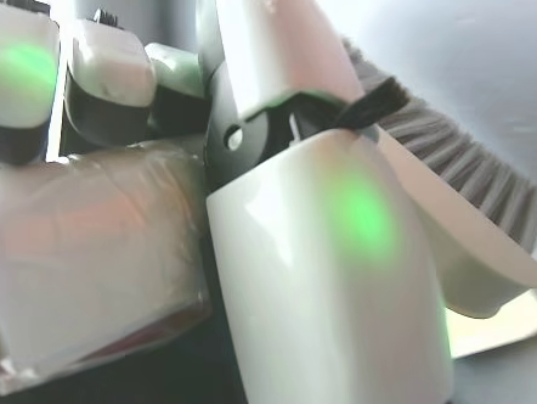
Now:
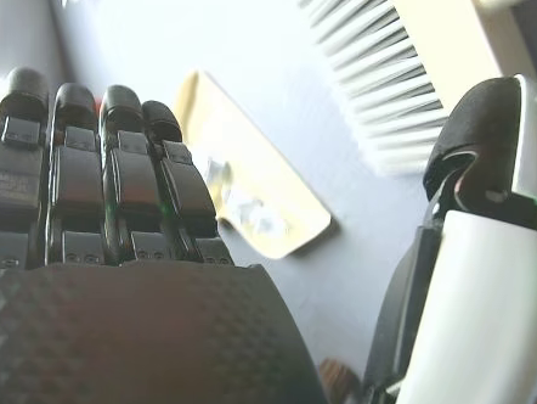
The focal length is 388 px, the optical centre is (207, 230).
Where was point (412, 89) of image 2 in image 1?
out of view
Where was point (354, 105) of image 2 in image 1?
out of view
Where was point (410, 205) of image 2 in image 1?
out of view
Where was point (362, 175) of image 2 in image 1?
out of view
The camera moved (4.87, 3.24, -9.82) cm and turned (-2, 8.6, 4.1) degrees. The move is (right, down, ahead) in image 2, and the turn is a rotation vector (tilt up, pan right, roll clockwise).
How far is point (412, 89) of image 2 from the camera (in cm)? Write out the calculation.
Match in image 1: out of view, so can't triangulate
Depth ~ 22.7 cm
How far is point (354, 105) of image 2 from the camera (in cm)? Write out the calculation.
Match in image 1: out of view, so can't triangulate
Depth ~ 26.5 cm
